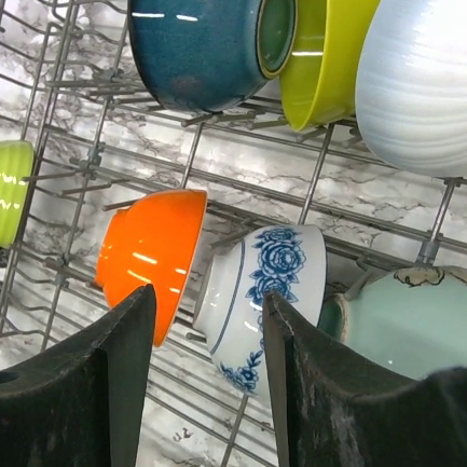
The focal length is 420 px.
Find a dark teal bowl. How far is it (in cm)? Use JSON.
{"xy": [209, 41], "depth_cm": 23.8}
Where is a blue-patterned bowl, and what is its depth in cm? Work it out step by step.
Position in the image: (280, 258)
Endpoints: (217, 368), (304, 225)
Size in pixels = sqrt((304 - 217)^2 + (368 - 225)^2) = 167 px
Real size ≈ 9.9 cm
Depth = focal length * real size / size in pixels = 420 * 9.9 / 167 = 24.9 cm
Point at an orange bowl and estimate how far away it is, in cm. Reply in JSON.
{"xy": [151, 236], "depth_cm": 26.2}
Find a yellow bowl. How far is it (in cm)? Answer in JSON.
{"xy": [335, 12], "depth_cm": 20.4}
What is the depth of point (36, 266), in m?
0.485
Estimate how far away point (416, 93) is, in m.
0.175
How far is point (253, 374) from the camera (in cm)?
23.0
